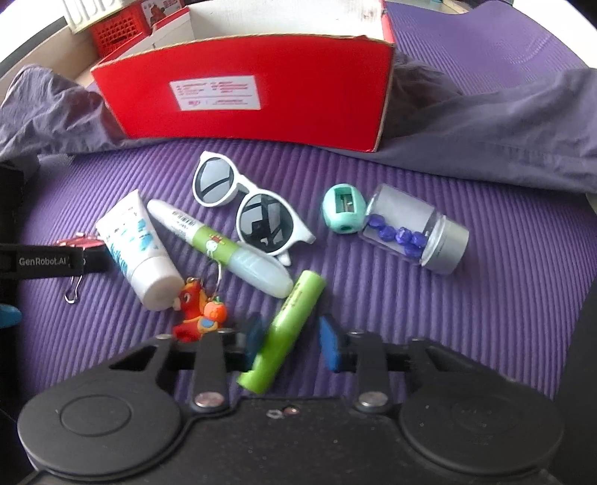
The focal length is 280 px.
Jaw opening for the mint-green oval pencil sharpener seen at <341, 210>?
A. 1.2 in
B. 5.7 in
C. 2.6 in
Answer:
A
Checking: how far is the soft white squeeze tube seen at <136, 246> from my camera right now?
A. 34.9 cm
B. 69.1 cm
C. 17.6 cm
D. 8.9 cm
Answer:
C
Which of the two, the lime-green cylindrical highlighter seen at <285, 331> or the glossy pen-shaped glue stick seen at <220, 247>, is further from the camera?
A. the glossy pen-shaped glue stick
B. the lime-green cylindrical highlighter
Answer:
A
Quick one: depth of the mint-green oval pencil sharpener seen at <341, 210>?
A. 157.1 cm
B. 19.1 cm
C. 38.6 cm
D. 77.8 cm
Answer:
B
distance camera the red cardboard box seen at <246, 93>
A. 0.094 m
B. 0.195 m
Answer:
B
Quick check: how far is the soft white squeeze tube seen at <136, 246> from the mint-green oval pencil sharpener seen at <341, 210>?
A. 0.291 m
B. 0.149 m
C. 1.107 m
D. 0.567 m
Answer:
B
